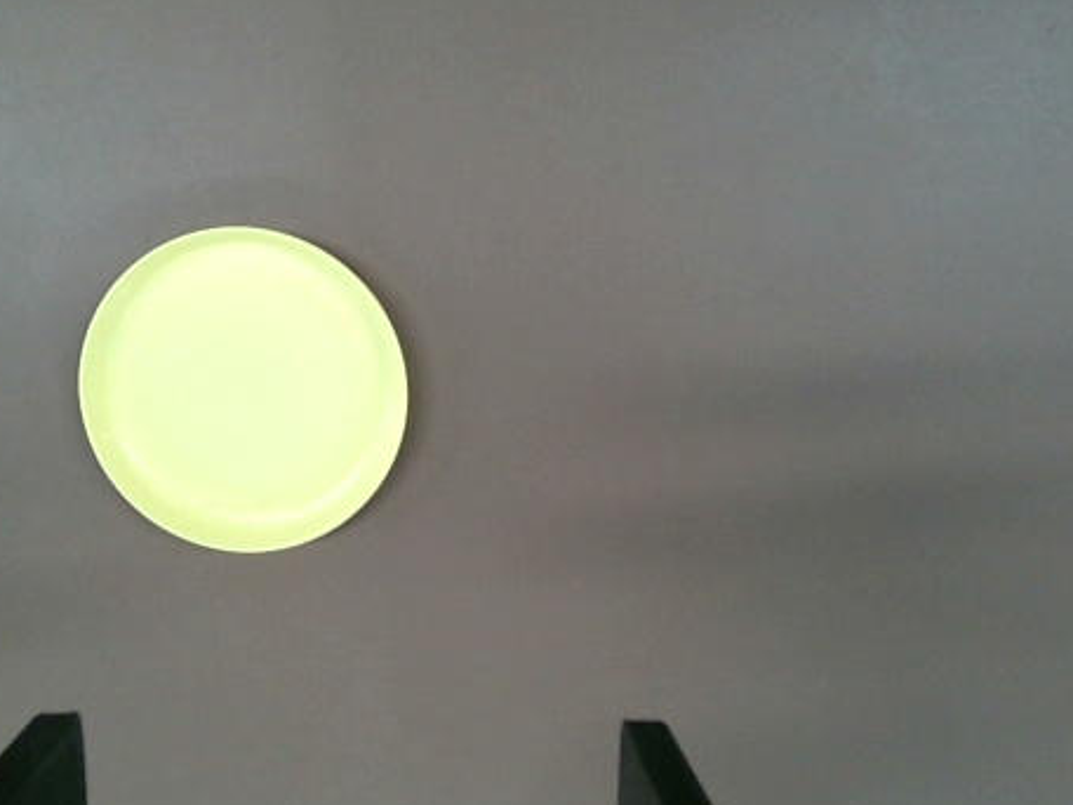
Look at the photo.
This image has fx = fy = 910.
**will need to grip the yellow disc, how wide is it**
18.9 centimeters

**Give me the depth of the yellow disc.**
52.8 centimeters

